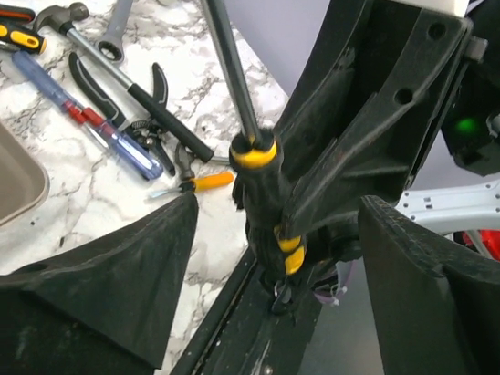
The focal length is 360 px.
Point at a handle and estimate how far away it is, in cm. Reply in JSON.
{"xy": [167, 119], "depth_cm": 43.4}
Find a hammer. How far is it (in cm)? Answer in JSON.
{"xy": [57, 16], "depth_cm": 39.0}
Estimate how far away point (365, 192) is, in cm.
18.9
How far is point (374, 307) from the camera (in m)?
0.13
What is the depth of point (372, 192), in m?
0.19
